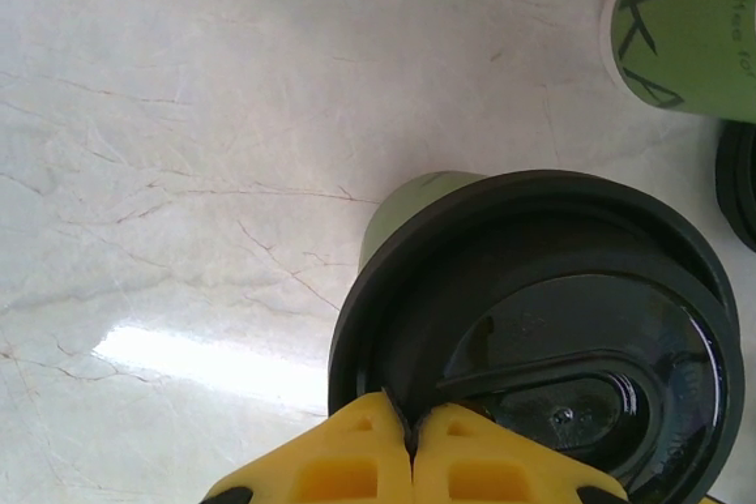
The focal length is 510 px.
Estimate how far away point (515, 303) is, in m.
0.09
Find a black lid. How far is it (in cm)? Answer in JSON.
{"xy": [562, 304], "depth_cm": 8.8}
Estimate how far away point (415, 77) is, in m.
0.20
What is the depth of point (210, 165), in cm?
19.6
